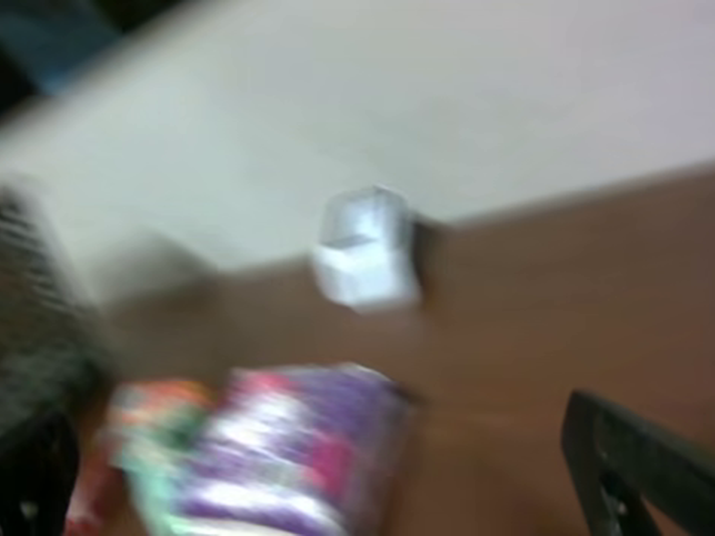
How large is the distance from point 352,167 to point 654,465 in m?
0.59

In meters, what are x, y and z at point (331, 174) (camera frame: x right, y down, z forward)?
(-0.037, -0.126, 0.657)

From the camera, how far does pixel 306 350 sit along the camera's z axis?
0.51 metres

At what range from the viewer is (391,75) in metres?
0.57

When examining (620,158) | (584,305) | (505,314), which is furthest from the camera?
(620,158)

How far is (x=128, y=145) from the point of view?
72.7 centimetres

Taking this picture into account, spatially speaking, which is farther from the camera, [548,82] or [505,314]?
[548,82]

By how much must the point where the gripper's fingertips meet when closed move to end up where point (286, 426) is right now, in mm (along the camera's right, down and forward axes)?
(-37, 70, 220)

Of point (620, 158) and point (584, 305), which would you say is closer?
point (584, 305)

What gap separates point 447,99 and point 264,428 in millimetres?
421

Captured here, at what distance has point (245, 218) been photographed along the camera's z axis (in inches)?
29.04

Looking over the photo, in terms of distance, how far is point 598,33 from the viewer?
0.49 meters

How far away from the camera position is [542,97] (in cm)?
53.7

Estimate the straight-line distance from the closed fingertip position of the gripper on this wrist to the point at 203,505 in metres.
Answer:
0.25

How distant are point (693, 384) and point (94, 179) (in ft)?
2.75

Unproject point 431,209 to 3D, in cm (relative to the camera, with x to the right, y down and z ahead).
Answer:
(9.4, -7.7, 64.4)

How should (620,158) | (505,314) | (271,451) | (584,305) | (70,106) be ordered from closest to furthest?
(271,451), (584,305), (505,314), (620,158), (70,106)

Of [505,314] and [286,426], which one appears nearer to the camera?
[286,426]

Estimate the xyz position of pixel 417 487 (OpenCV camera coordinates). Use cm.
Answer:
(3.8, 14.1, 31.5)

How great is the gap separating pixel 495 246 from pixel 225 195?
405 millimetres

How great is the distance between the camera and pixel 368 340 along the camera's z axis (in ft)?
1.58

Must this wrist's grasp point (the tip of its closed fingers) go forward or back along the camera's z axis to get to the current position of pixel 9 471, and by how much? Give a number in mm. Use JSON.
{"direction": "back", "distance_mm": 26}

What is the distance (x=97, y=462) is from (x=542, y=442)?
1.218 feet

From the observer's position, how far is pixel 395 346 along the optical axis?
454 mm

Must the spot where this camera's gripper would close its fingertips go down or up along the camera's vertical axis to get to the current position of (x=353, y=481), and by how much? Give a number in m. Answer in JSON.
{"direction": "down", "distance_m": 0.092}

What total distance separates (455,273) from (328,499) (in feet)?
1.02

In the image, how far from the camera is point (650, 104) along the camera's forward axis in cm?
51.6
